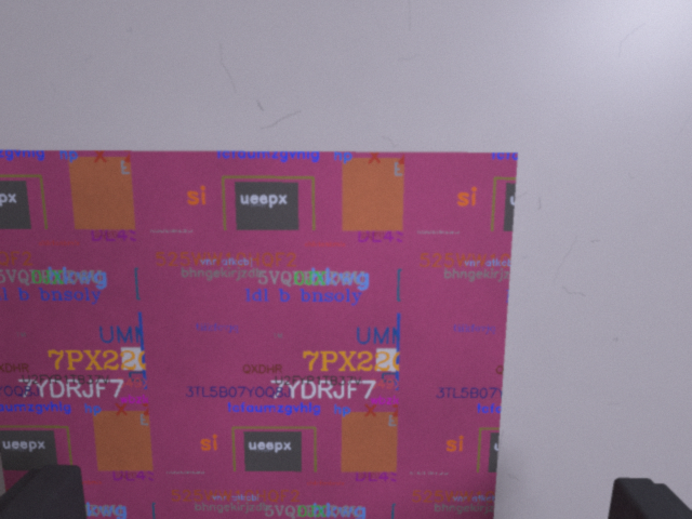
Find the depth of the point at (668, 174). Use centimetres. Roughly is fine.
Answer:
Maybe 13 centimetres.
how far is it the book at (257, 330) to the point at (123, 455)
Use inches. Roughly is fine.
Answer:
Around 2 inches, point to point.
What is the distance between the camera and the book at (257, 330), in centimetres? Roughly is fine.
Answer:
Around 12 centimetres.
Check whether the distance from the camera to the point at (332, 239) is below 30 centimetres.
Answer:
yep
